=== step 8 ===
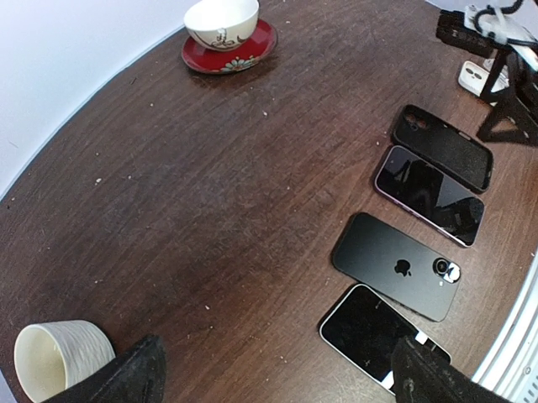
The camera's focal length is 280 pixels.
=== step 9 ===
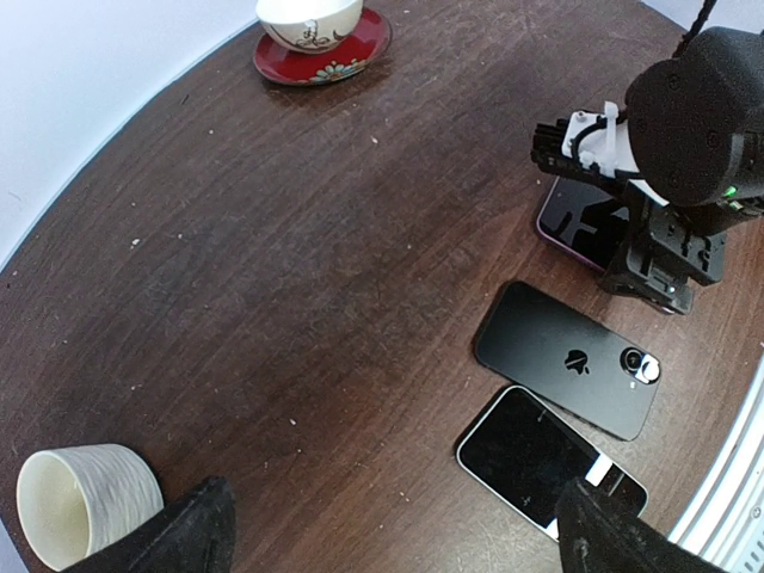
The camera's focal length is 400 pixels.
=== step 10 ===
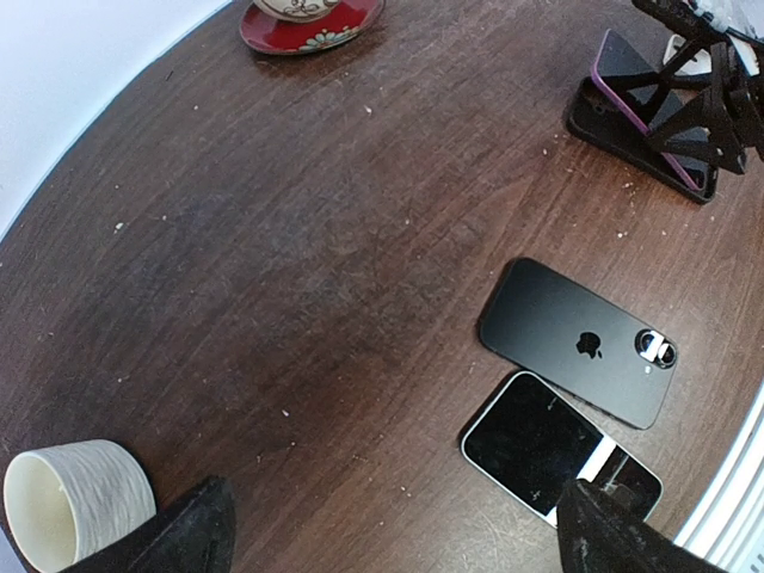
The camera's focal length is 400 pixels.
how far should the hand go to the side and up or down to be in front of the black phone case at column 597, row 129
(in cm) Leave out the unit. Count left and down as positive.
(-17.2, -9.8)
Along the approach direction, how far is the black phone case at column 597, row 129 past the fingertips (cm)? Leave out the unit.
26.6
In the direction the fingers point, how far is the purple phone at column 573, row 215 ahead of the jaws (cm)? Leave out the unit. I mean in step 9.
25.0
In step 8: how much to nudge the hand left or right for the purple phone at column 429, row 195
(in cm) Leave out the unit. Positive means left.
-18.1
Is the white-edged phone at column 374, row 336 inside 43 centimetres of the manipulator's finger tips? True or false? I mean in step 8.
true
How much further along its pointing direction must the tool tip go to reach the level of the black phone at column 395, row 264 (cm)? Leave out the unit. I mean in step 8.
17.1
